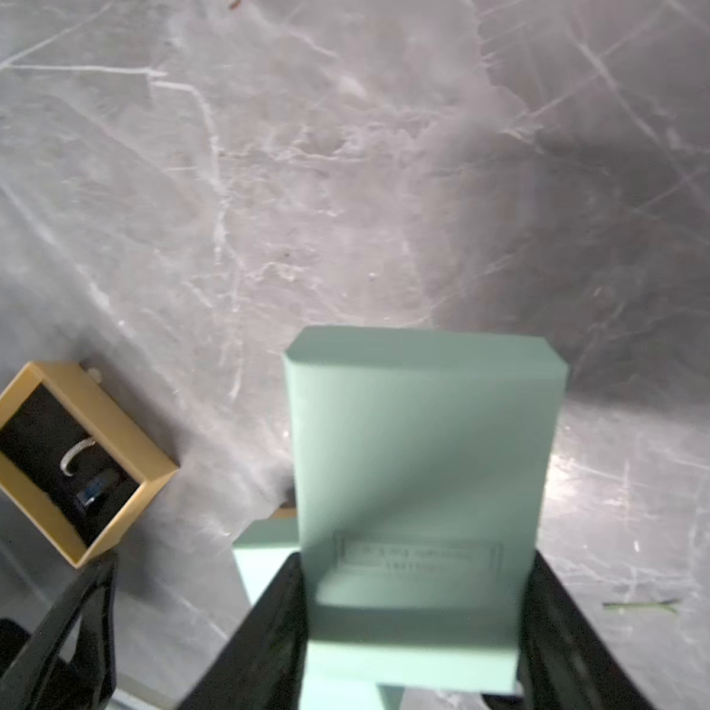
Q1. Which way should the camera turn, left or right, for the tan-rimmed box at (65,380) to still be visible after whatever is at the centre of the current view has left the frame?
A1. Left

Q2. Suppose the tan-rimmed box at (65,380) gets bumped rightward in the photo. Does that move it toward the centre?
A2. Yes

